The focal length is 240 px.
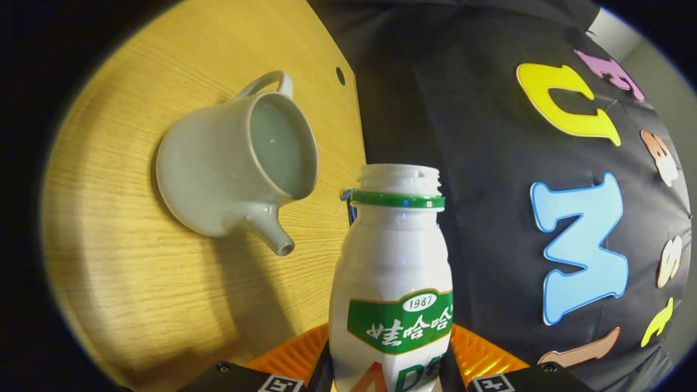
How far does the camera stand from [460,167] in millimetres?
426

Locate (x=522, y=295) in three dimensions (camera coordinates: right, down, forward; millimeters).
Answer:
(342, 217, 320)

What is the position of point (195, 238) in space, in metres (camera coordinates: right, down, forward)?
(-0.099, 0.026, 0.122)

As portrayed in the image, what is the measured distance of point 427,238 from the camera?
0.08 m

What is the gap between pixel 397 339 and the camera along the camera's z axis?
7.0 centimetres

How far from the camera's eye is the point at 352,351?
77 mm

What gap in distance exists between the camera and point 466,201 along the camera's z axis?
409 millimetres

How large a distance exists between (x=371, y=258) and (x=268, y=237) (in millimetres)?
40

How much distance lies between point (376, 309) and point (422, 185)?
5.5 centimetres

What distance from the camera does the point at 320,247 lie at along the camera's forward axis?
0.903ft

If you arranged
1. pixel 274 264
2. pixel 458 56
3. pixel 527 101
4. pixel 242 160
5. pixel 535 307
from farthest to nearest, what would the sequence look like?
pixel 458 56
pixel 527 101
pixel 535 307
pixel 274 264
pixel 242 160

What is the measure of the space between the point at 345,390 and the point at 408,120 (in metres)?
0.54

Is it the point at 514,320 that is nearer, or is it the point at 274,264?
the point at 274,264

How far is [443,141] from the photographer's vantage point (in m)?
0.45

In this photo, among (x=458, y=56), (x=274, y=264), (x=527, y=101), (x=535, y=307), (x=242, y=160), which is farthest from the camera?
(x=458, y=56)

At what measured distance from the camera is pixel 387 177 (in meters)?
0.09

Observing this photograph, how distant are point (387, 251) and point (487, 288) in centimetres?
41.8

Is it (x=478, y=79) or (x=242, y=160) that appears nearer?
(x=242, y=160)

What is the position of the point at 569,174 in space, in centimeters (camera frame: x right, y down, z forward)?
(44.8, -7.3, 31.5)

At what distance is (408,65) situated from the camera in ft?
1.58

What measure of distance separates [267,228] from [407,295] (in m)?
0.06

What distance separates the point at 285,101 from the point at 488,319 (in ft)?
1.70

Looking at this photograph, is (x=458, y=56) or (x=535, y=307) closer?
(x=535, y=307)
